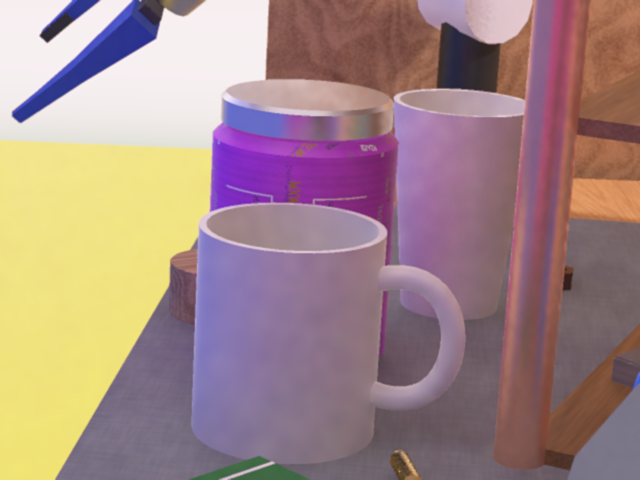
Prompt: The cup at pixel (457, 191) or the mug at pixel (302, 332): which one is farther away from the camera?
Response: the cup

Prompt: Point (214, 352): less than 1000 millimetres from camera?
Response: yes

Prompt: what's the real distance the cup at pixel (457, 191) to the mug at pixel (302, 332)
(Unit: mm)
Response: 206 millimetres

Prompt: Determine the distance from point (297, 129) to point (480, 297). (Unit: mm)
Response: 181 millimetres

